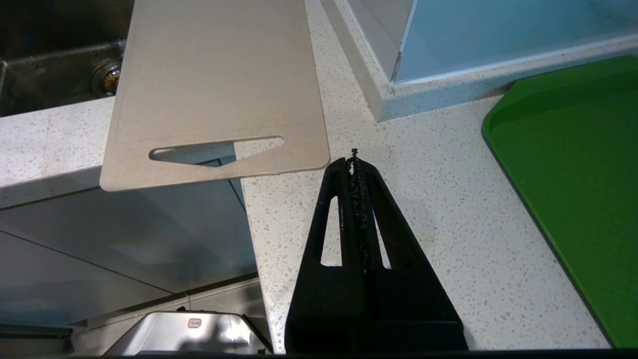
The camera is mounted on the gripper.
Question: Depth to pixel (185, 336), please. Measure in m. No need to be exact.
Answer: I'd say 0.83 m.

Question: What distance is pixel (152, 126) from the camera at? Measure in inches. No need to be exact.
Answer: It's about 15 in away.

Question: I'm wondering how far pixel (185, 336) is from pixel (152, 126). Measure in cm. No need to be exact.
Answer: Looks like 67 cm.

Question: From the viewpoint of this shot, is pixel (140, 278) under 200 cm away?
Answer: Yes.

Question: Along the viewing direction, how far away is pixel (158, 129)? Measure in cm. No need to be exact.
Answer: About 38 cm from the camera.

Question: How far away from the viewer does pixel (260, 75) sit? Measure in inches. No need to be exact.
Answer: Looks like 17 in.

